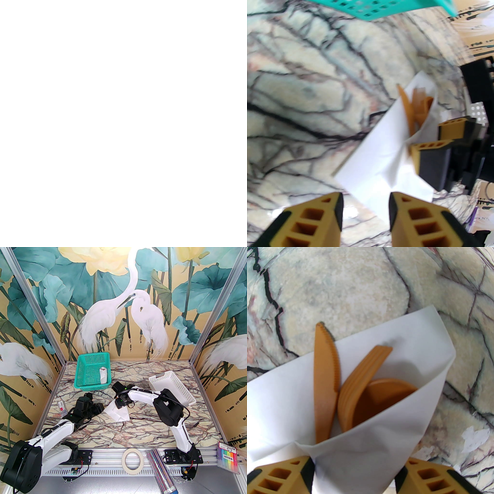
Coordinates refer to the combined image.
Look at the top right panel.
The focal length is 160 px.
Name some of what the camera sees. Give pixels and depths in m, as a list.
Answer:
- utensils [417,108]: 0.209 m

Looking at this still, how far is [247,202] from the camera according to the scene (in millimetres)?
85

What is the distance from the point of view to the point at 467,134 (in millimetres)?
195

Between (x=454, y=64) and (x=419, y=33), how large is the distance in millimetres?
160

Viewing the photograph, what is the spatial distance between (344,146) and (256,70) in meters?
0.103

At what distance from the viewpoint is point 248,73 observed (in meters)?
0.093

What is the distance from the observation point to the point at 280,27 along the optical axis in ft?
0.353

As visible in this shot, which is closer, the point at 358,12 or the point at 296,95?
the point at 296,95

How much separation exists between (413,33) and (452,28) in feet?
1.023

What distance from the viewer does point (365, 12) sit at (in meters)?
0.142

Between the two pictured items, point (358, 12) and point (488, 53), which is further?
point (488, 53)

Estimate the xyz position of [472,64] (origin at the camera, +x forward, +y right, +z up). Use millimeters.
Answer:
(121, 97, 55)

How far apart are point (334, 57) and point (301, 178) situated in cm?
11.5

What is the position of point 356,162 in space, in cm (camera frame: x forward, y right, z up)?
(15.4, -1.3, -3.8)

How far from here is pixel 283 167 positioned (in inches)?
4.35

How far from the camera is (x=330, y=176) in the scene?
0.136 m

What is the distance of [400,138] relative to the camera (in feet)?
0.636
